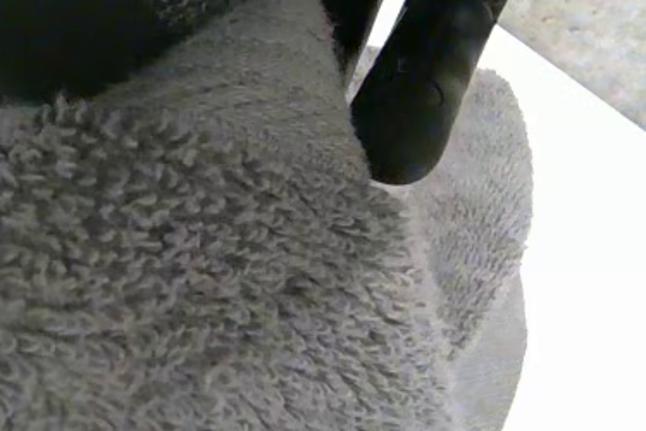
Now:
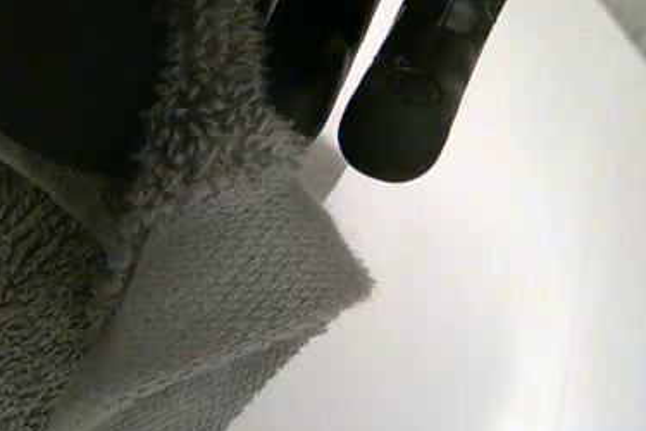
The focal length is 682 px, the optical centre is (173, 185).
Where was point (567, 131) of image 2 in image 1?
out of view
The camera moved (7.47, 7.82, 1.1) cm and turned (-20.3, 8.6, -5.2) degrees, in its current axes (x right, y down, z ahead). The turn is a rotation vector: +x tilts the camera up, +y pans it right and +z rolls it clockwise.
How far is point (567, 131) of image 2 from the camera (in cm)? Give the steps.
In image 1: out of view, so can't triangulate
Depth by eye ~ 44.2 cm
